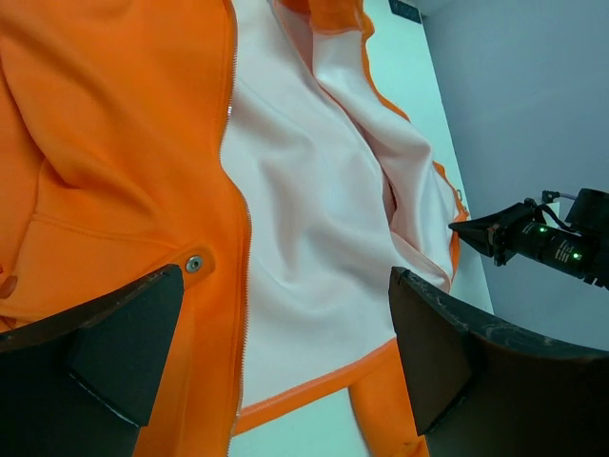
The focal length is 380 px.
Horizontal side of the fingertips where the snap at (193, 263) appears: left
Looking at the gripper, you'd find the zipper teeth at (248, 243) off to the left in this shot.
